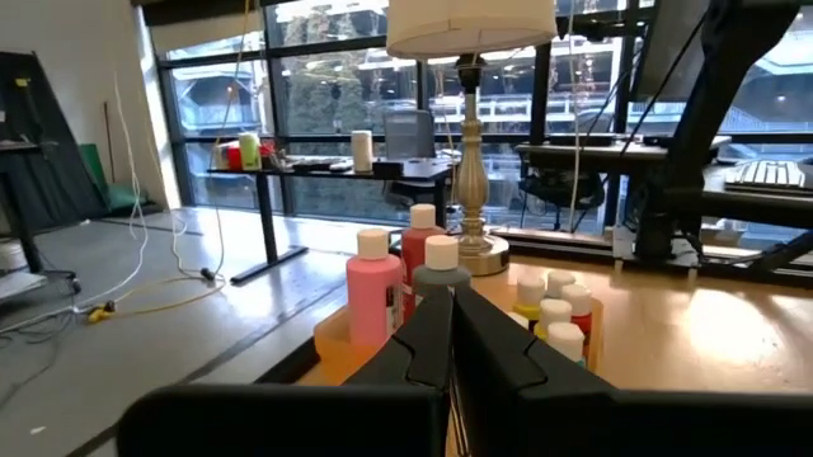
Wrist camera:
How far does the white cap at 441,245 lie from the point of view of this shot?
A. 28.5 inches
B. 13.0 inches
-> B. 13.0 inches
How far does the pink bottle at 374,267 lie from the point of view of this shot?
A. 7.9 inches
B. 13.9 inches
-> B. 13.9 inches
How long is it, the pink bottle at 374,267?
A. 1.5 inches
B. 0.9 inches
C. 4.1 inches
D. 2.5 inches
-> C. 4.1 inches
Please work out how wide the pink bottle at 374,267 is.
A. 3.0 inches
B. 1.1 inches
C. 0.7 inches
D. 1.8 inches
-> D. 1.8 inches
Grasp planning: width of the white cap at 441,245?
A. 1.0 inches
B. 0.6 inches
-> A. 1.0 inches
